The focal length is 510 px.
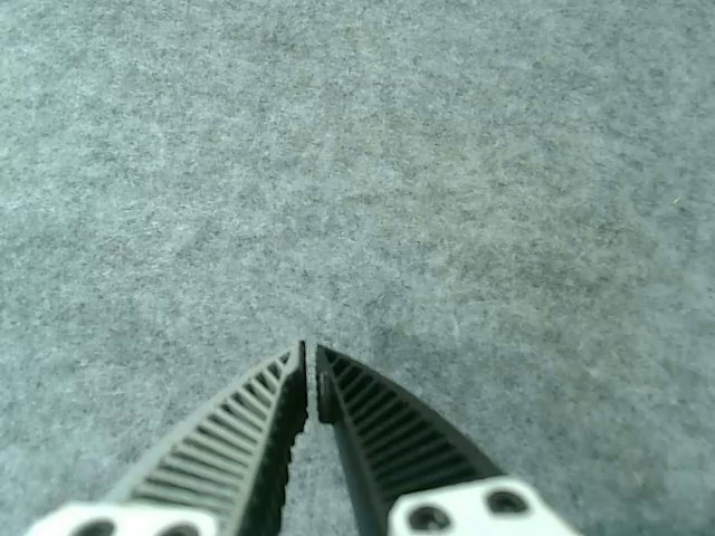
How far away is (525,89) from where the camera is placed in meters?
0.206

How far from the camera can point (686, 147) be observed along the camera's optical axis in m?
0.199

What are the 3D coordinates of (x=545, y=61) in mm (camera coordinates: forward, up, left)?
(207, 82, -81)

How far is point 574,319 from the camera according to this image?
0.593ft

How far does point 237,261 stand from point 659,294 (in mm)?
153

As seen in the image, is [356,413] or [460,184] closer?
[356,413]

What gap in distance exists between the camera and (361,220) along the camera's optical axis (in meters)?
0.190

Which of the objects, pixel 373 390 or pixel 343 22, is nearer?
pixel 373 390

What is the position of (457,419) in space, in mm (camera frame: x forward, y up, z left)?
(173, -53, -38)

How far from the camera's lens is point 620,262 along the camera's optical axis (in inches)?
7.35

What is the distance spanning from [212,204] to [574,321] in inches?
5.45

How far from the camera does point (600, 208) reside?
19.2cm

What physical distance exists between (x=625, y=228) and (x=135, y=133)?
0.191 meters

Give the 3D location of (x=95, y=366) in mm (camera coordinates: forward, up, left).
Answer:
(176, -35, 87)

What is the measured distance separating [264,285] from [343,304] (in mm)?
30

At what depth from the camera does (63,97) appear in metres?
0.206

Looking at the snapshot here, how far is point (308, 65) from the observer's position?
0.687 feet

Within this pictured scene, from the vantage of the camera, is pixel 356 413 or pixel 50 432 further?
pixel 50 432

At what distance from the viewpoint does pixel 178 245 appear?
0.187 metres

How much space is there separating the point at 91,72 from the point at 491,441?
0.685 ft
